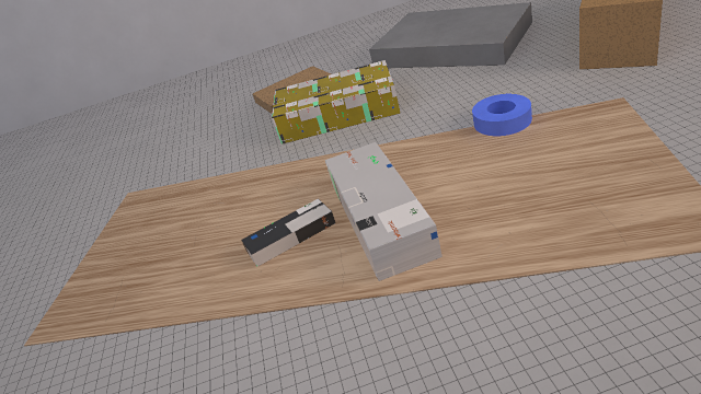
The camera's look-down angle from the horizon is 34°.
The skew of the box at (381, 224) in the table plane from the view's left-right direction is 74°.
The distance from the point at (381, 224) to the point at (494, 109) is 26 cm.
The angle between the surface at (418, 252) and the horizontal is 90°.
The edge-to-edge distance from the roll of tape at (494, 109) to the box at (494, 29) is 13 cm.
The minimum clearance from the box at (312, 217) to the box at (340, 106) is 18 cm.
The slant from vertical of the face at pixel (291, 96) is 90°.
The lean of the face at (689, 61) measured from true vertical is 90°.
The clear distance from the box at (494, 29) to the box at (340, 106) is 6 cm.
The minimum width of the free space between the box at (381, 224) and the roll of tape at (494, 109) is 12 cm.
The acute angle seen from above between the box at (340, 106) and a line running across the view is 4°.
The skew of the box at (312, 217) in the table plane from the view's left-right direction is 30°.
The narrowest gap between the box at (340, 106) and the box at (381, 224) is 13 cm.
